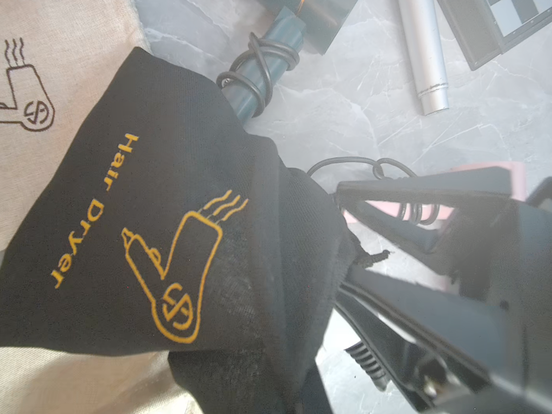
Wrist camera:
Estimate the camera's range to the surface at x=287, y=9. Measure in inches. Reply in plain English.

It's about 8.8 inches away.

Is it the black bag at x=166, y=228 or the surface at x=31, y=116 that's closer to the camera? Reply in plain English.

The black bag at x=166, y=228 is the nearer one.

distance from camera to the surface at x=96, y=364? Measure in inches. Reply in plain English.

About 8.7 inches.

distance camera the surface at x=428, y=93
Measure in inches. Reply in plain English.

Looks like 11.0 inches.

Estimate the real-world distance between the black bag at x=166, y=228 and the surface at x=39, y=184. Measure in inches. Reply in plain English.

About 6.6 inches apart.

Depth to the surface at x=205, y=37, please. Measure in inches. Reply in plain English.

That's 9.9 inches.

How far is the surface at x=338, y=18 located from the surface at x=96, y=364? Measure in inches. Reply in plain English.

The distance is about 13.0 inches.

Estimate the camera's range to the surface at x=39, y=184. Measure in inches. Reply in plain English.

About 8.7 inches.

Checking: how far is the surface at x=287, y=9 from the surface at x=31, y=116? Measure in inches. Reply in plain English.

Around 8.8 inches, point to point.

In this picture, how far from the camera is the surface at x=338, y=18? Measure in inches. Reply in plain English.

8.6 inches, roughly.

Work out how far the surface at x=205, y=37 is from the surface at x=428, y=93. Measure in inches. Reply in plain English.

It comes to 9.5 inches.

